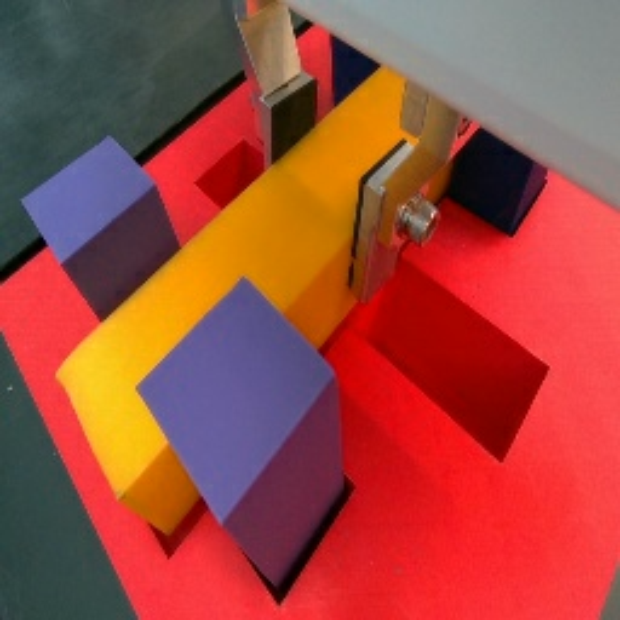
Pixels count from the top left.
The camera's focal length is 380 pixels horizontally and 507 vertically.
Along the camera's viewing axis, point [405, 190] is 10.5 cm out.
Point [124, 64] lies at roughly 28.4 cm from the camera.
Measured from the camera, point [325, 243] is 12.1 cm away.
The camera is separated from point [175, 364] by 8.1 cm.
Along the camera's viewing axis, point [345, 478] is 12.3 cm out.
